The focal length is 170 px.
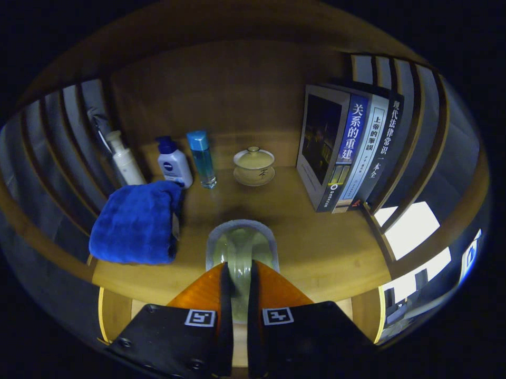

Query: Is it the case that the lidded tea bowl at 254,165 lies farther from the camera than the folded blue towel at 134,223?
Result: Yes
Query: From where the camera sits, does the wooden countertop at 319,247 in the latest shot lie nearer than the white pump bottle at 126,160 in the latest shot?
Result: Yes
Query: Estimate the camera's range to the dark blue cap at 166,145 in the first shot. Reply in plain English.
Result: The camera is 0.313 m from the dark blue cap at 166,145 in the first shot.
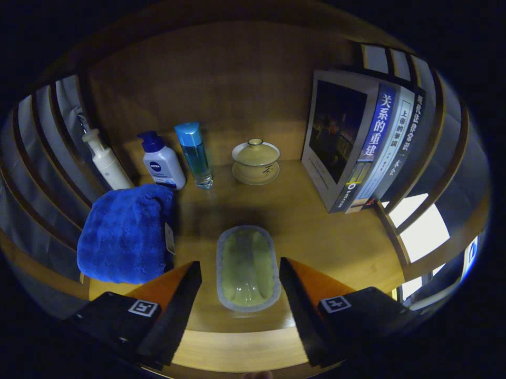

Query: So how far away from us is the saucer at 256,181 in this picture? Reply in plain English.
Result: It's 0.317 m away.
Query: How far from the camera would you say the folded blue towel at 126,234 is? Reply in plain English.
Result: 0.186 m or so.
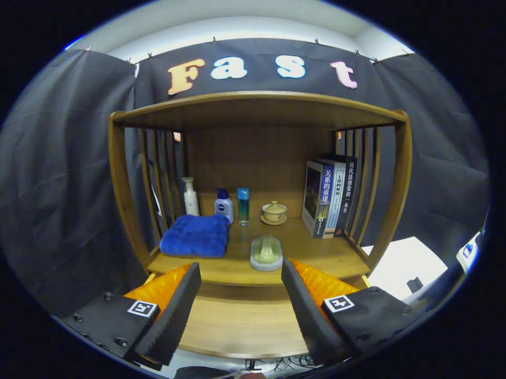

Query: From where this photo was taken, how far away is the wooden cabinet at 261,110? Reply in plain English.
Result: It's roughly 0.331 m from the lens.
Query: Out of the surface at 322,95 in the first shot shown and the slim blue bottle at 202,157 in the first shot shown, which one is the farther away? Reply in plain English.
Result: Looks like the slim blue bottle at 202,157 in the first shot shown.
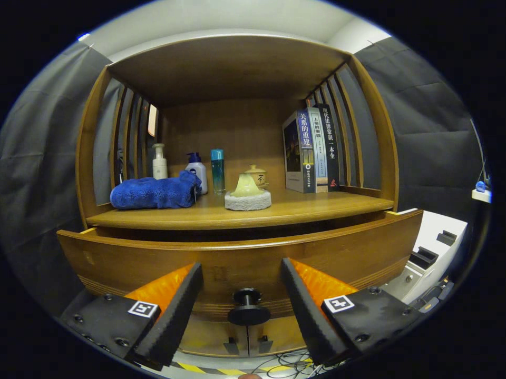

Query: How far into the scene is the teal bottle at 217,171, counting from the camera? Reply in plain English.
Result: I'd say 0.503 m.
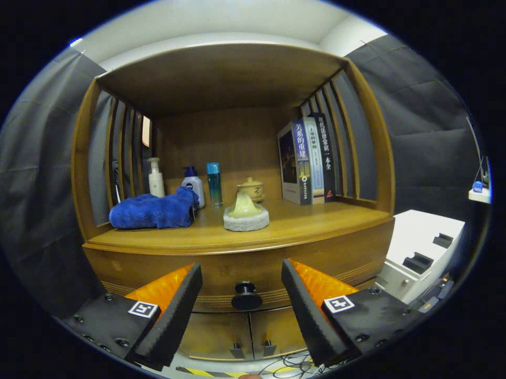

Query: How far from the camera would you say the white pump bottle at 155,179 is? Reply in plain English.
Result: That's 0.467 m.
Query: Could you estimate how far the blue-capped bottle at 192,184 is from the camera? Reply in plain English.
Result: About 0.492 m from the camera.
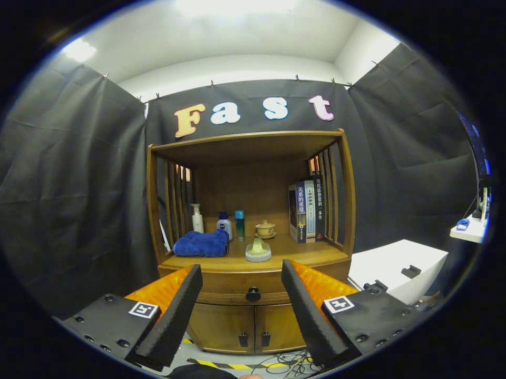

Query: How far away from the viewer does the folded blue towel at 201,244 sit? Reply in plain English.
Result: It's about 0.497 m away.
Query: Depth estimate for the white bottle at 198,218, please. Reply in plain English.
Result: Looks like 0.710 m.
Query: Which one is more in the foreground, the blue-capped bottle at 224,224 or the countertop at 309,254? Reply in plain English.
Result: The countertop, it seems.
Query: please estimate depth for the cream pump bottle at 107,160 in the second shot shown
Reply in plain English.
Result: 0.242 m or so.
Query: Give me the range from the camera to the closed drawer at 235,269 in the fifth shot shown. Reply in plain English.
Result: Maybe 0.204 m.
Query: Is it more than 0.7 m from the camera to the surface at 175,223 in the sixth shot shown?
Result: No
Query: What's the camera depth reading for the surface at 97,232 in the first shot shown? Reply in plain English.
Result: The surface at 97,232 in the first shot shown sits about 0.202 m away.
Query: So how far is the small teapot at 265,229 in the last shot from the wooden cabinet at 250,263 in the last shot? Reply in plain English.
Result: Approximately 0.266 m.
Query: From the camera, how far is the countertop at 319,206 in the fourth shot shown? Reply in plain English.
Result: It's about 0.259 m away.
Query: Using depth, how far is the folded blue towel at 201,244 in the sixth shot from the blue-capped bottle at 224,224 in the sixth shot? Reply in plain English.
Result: 0.225 m or so.
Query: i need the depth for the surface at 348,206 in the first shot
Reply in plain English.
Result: The depth is 0.300 m.
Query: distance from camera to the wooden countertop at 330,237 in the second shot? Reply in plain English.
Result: Maybe 0.244 m.
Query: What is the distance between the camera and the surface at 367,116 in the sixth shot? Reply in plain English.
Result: Its depth is about 1.170 m.
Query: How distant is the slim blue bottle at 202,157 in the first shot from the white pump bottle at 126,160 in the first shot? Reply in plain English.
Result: Around 0.184 m.
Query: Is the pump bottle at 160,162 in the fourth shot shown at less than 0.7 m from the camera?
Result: Yes
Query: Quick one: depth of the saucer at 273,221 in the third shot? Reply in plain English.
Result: About 0.579 m.
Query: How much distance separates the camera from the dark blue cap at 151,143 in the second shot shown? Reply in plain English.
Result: Depth: 0.252 m.
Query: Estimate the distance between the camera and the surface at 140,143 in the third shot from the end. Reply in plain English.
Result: The depth is 0.419 m.
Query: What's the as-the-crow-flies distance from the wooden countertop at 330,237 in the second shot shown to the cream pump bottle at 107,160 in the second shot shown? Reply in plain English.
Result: 0.431 m
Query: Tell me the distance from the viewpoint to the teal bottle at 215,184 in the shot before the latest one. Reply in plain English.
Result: Looks like 0.500 m.
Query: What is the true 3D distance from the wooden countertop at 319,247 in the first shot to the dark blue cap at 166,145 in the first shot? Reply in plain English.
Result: About 0.366 m apart.
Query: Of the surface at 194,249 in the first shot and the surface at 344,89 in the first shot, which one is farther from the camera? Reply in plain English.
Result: The surface at 194,249 in the first shot is the farther one.
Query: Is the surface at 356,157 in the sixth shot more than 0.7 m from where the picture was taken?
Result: Yes
